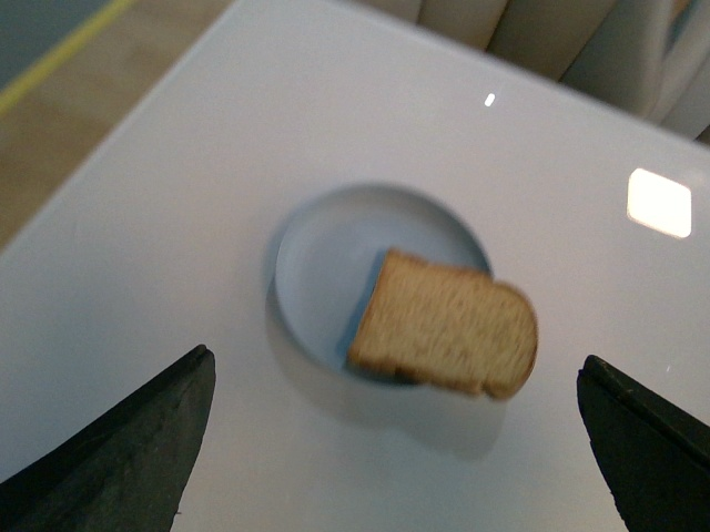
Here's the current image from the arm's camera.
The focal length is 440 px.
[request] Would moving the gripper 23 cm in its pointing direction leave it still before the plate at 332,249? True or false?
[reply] True
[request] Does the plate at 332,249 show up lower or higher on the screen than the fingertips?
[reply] Higher
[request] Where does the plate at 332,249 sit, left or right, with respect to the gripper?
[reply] Left
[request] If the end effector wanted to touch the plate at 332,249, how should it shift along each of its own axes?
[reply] Left 2.9 cm / down 12.0 cm / forward 29.3 cm
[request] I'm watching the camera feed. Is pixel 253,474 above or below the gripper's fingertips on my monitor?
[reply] Below
